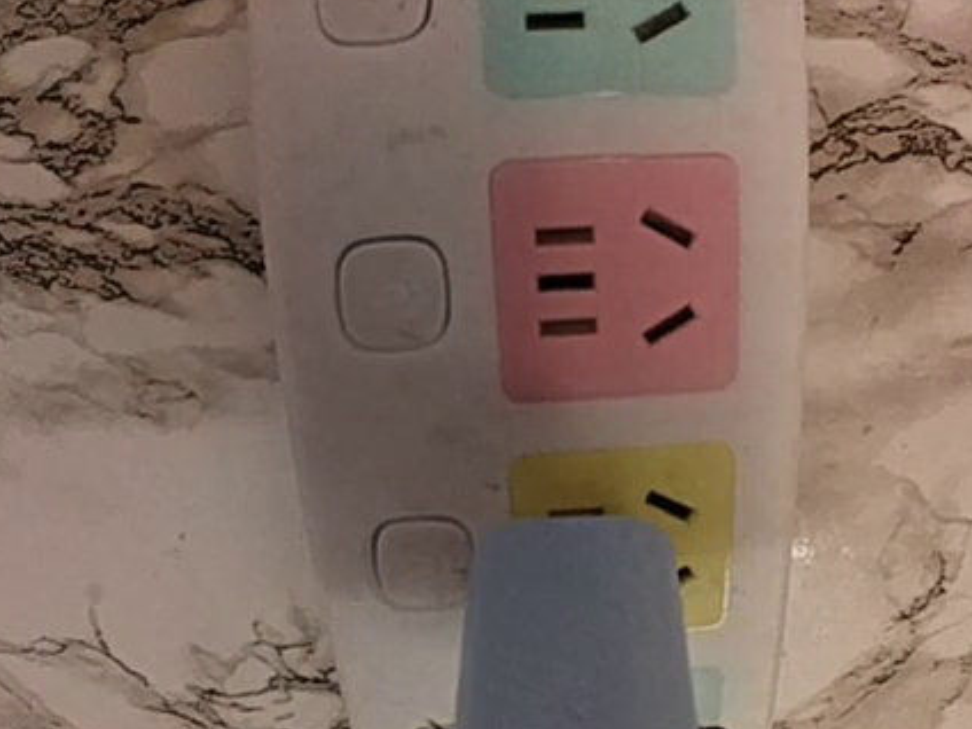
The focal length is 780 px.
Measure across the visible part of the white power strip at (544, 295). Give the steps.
Actual span ≈ 7.5 cm
Endpoints: (273, 302), (802, 290)
Span in the image = √((802 − 273)² + (302 − 290)²) = 529 px
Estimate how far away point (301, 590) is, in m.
0.148
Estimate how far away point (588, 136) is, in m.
0.100
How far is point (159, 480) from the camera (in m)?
0.139
